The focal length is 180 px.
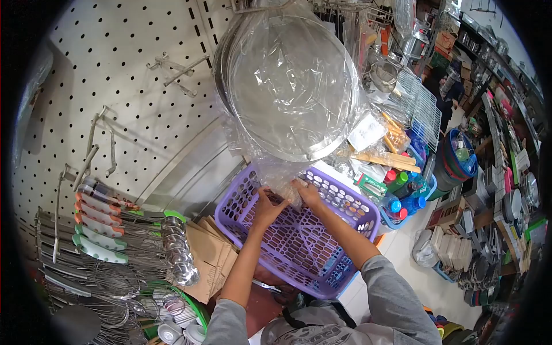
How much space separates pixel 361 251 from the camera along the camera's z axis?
36.1 cm

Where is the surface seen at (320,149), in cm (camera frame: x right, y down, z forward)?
(7.4, -4.9, 34.9)

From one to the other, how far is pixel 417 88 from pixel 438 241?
119.8cm

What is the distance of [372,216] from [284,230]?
304mm

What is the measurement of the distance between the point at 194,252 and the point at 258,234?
0.651ft

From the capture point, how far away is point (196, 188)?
0.50m

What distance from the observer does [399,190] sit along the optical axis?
697mm

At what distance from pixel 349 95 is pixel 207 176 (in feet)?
1.51

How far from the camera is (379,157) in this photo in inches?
24.56

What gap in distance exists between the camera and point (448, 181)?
0.83 m

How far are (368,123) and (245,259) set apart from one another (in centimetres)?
69.4

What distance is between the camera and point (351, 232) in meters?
0.40

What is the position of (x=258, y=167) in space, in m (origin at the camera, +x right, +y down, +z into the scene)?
(-0.042, -0.011, 0.298)

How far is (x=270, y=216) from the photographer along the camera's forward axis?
0.49 meters

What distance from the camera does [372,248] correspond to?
1.177 ft

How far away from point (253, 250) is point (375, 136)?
59.8 cm

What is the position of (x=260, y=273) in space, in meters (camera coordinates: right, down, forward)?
(-0.077, 0.343, 0.536)

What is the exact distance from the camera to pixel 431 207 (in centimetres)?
132.4
